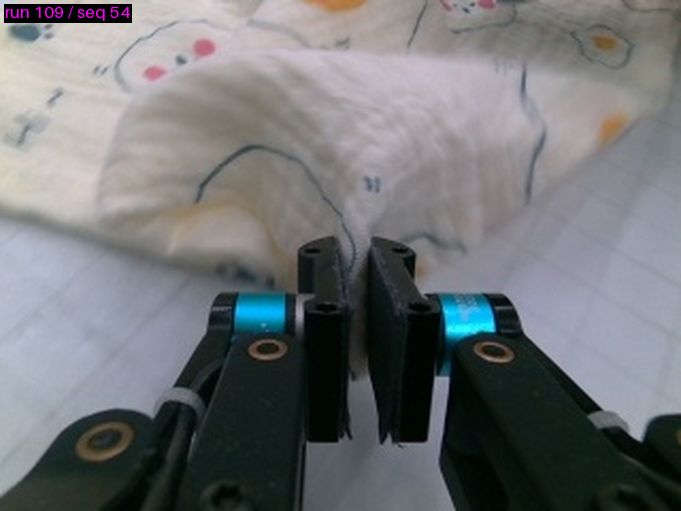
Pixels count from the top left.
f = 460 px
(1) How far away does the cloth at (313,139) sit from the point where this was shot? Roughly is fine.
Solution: Close to 10 cm.
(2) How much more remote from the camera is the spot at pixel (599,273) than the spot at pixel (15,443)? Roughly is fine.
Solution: I'd say 5 cm.
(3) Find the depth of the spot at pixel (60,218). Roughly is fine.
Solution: Estimated at 13 cm.
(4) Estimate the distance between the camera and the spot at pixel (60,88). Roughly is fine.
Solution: It's 16 cm away.
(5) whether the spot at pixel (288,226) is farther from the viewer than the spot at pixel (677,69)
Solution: Nope
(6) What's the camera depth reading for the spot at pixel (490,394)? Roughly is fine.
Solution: Somewhere near 6 cm.
